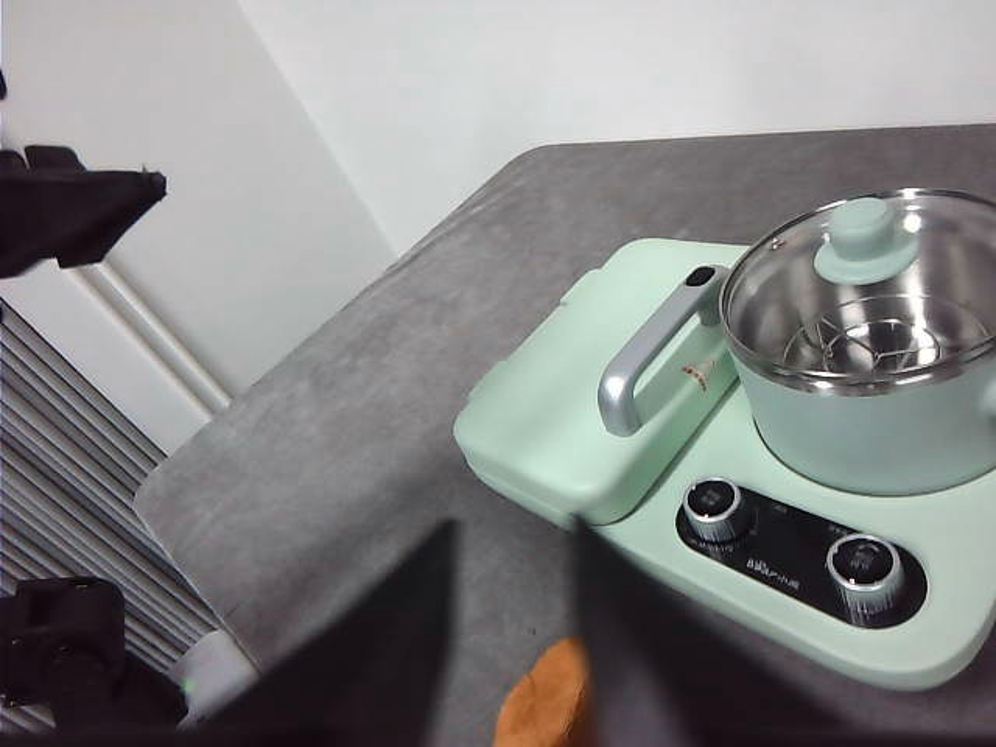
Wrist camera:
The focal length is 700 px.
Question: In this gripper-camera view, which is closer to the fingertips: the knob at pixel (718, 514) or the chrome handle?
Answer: The knob.

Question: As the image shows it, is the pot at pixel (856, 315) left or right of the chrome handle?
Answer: Right.

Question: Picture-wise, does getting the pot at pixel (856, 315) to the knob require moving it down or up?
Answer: Down.

